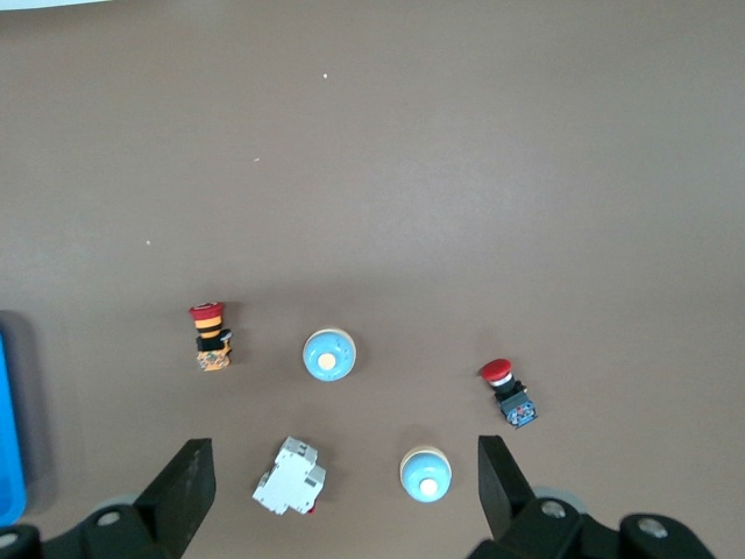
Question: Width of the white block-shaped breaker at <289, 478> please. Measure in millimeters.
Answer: Looks like 65 millimeters.

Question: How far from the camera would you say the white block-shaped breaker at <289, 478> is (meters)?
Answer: The depth is 0.538 meters.

